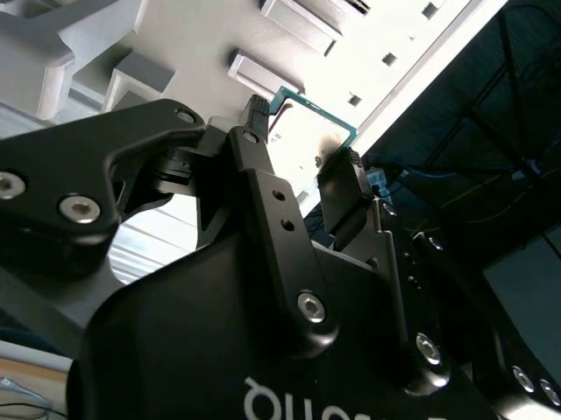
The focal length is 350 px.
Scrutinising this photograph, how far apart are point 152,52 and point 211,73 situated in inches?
1.73

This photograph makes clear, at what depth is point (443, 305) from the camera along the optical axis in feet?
0.362

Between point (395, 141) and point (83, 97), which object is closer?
point (83, 97)

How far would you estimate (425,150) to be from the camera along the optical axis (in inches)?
49.69

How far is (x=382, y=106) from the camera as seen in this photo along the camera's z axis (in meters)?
0.290

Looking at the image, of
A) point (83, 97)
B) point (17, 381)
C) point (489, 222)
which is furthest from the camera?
point (489, 222)

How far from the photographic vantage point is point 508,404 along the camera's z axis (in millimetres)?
85

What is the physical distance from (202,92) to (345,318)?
0.237 metres

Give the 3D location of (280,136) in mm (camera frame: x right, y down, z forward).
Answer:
(1, -30, 146)

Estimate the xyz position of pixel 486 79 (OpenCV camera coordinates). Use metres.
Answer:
(0.664, -0.414, 1.095)

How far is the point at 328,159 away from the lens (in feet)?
0.508

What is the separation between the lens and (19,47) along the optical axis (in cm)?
12.0

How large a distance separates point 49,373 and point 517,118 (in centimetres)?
143.4

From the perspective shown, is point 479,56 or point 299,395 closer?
point 299,395

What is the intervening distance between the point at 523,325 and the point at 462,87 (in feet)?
2.529

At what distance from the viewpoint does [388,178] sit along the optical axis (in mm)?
1337

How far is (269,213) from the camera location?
0.083m

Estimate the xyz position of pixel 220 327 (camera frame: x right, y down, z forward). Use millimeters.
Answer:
(-11, 22, 64)

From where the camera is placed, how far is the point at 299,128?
14.5 cm

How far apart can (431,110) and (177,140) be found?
1.237m

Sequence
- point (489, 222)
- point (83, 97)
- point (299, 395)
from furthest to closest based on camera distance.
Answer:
1. point (489, 222)
2. point (83, 97)
3. point (299, 395)

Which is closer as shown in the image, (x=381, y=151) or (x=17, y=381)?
(x=17, y=381)

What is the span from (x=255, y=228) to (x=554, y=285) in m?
1.259
